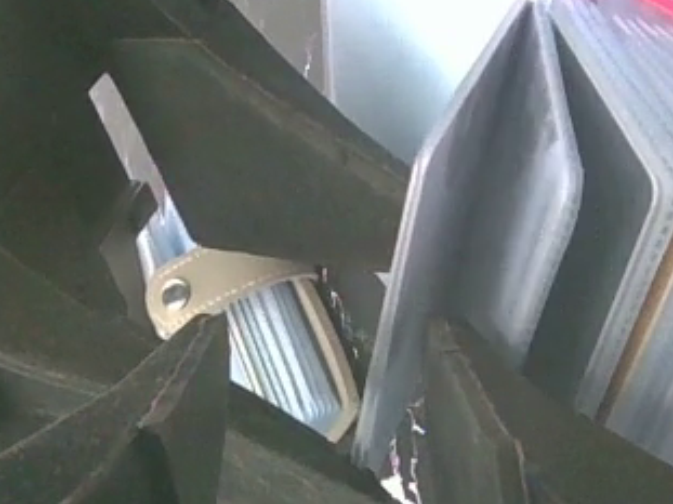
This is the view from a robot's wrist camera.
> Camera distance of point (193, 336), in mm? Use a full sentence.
Point (193, 336) sits 135 millimetres from the camera.
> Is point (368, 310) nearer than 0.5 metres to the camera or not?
yes
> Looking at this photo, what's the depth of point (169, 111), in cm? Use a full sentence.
The camera sees point (169, 111) at a depth of 19.0 centimetres.
